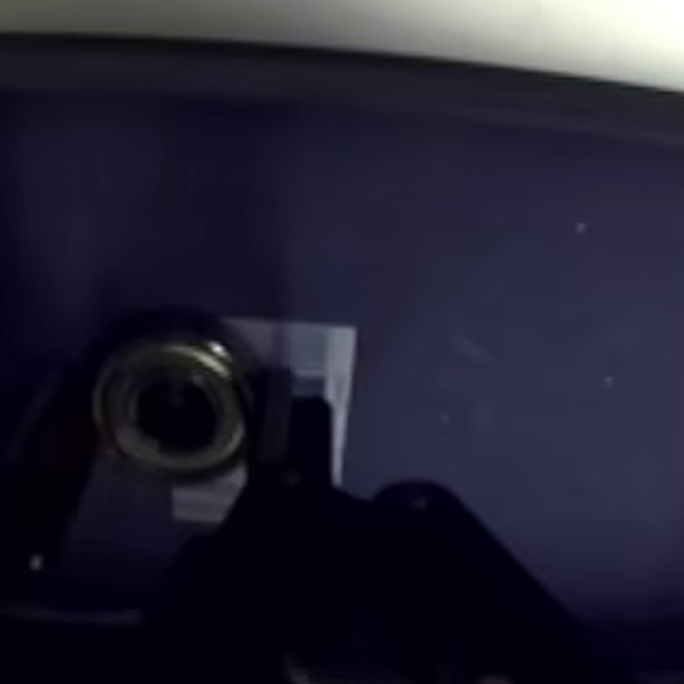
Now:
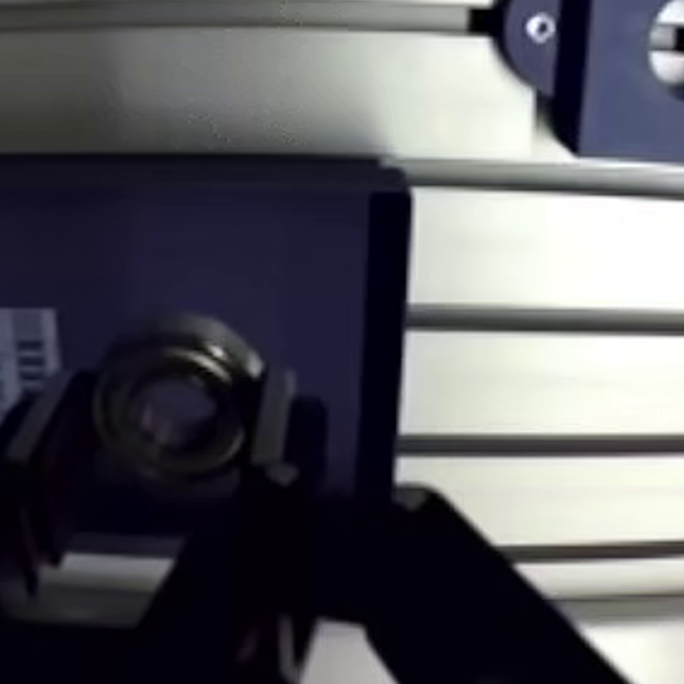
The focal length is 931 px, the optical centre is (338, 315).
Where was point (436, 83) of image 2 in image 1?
out of view
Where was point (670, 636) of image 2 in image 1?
out of view
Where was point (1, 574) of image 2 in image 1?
on the gripper
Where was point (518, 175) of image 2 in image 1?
out of view
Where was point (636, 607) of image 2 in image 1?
out of view
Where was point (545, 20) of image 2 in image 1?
out of view
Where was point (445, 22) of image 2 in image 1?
out of view
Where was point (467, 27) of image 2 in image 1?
out of view
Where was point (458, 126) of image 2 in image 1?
out of view
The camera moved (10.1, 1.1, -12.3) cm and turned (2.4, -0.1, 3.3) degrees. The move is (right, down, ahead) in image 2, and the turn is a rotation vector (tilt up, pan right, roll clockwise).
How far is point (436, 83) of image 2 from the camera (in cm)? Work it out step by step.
Match in image 1: out of view, so can't triangulate
Depth: about 28.5 cm
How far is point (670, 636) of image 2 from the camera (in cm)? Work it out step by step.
Match in image 1: out of view, so can't triangulate
Depth: about 36.0 cm
